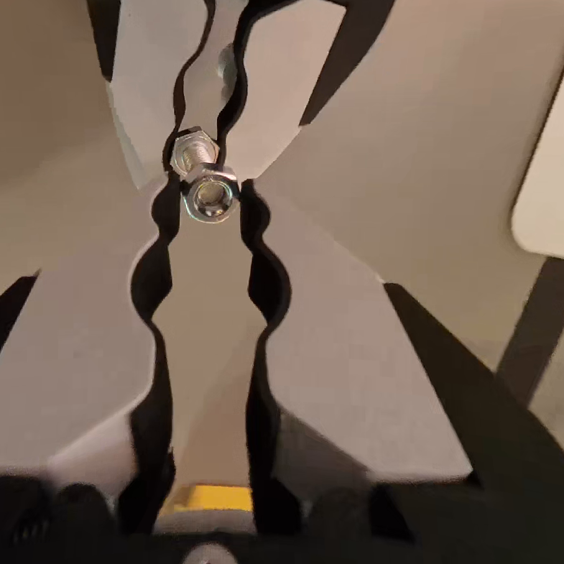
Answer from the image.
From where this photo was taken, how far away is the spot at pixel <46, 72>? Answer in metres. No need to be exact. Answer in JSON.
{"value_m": 0.25}
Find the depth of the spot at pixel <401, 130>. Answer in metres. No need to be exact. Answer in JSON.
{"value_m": 0.33}
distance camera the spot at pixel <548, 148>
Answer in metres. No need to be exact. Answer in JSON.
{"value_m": 0.37}
